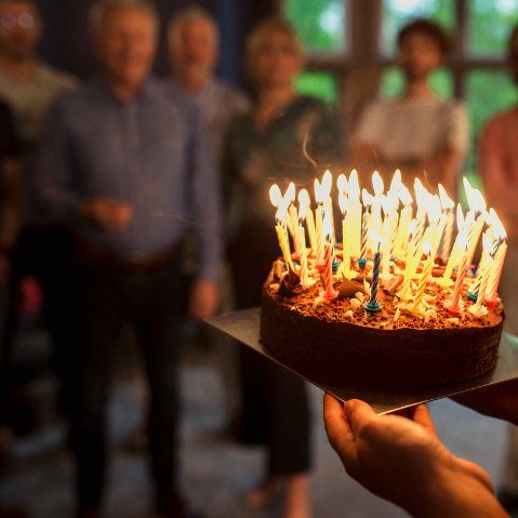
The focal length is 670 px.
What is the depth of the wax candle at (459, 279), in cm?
118.7
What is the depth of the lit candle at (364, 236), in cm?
138.5
